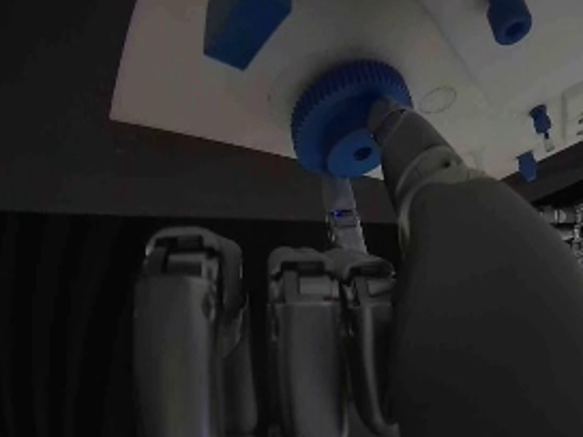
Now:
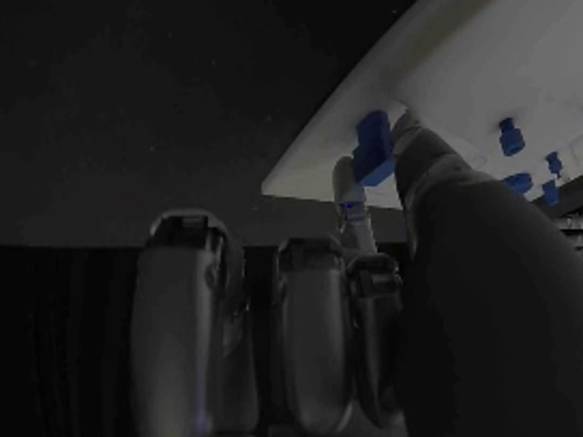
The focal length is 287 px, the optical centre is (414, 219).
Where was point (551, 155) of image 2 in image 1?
[538, 109]
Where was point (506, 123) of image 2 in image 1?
out of view
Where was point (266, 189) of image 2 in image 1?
[119, 111]
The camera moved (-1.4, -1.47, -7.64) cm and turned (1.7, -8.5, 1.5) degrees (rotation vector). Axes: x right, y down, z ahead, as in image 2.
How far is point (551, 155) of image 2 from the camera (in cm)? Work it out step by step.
Match in image 1: (538, 109)
Lens distortion: too large to triangulate
Depth by eye ≈ 26.9 cm
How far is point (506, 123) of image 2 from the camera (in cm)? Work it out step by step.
Match in image 1: out of view, so can't triangulate
Depth by eye ≈ 15.1 cm
